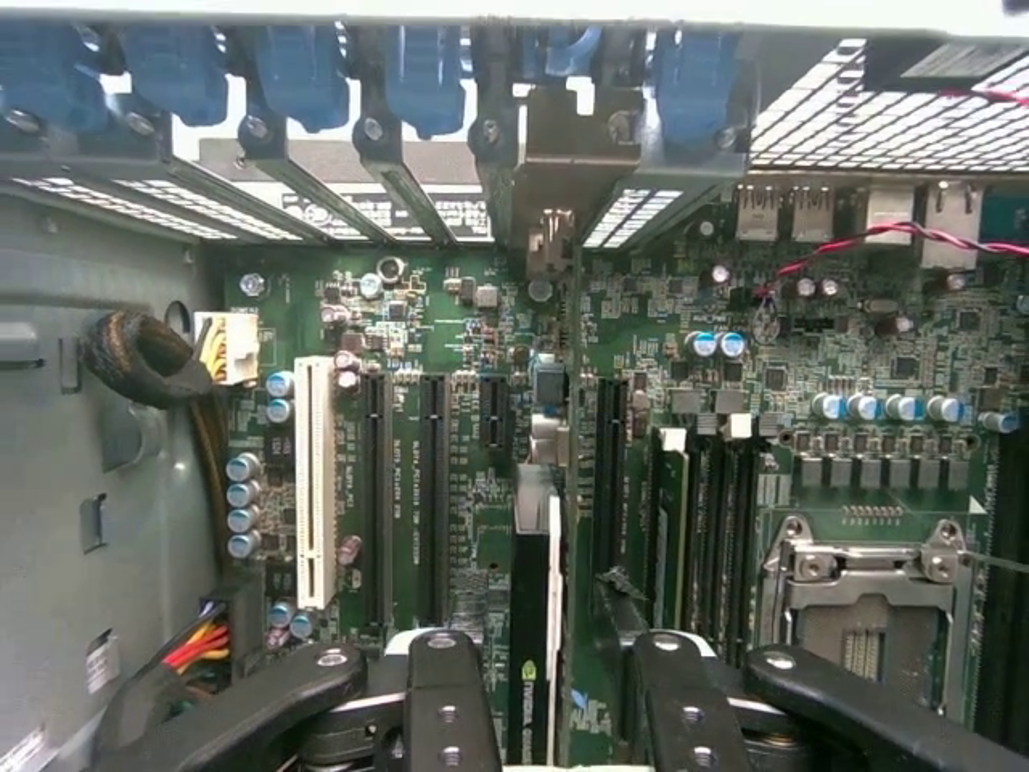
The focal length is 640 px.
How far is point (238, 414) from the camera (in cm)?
22.3
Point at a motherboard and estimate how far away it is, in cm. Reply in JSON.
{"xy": [745, 457], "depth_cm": 21.8}
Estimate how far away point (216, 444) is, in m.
0.219
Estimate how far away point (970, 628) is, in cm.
22.8
